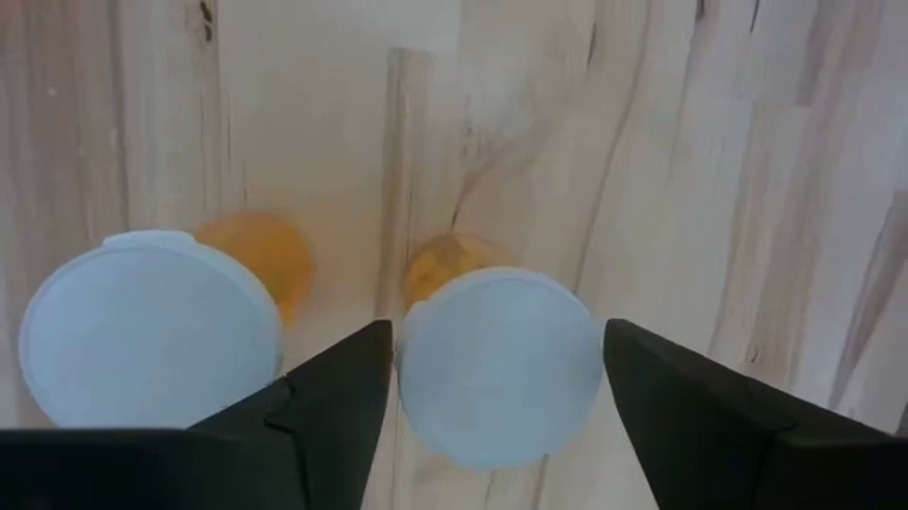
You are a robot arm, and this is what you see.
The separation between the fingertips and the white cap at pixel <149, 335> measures 7.2 cm.
